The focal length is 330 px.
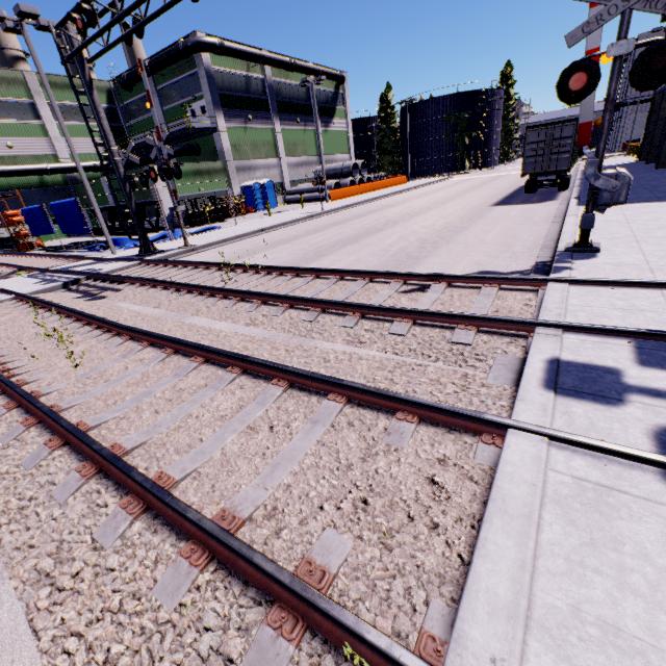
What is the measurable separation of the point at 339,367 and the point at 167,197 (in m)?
30.2

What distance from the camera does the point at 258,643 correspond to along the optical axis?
2.02 meters

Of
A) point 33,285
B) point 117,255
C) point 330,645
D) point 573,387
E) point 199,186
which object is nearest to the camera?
point 330,645

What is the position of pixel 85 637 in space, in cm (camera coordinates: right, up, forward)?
(-169, -208, 228)

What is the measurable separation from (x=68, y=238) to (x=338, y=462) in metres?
43.7

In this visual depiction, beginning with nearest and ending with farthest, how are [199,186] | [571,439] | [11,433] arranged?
1. [571,439]
2. [11,433]
3. [199,186]

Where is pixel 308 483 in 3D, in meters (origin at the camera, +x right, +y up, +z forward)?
(-0.23, -1.39, 3.09)

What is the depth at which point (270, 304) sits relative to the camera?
25.7 ft

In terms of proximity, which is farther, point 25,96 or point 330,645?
point 25,96

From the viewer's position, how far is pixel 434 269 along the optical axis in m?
9.09

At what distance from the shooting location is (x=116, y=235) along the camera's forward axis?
3027 centimetres

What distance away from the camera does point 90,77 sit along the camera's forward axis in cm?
1351

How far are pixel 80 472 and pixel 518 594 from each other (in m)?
4.03

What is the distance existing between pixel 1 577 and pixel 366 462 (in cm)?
322

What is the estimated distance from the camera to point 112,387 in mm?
5242

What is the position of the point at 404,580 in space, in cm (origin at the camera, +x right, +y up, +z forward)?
(48, -166, 224)

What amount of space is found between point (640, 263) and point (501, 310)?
3.44 m

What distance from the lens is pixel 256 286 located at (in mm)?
9414

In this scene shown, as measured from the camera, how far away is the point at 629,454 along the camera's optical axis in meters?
2.67

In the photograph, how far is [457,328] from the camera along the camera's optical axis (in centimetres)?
530

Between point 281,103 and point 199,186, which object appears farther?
point 281,103

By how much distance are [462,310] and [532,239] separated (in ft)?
21.2

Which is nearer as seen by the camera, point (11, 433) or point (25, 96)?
point (11, 433)
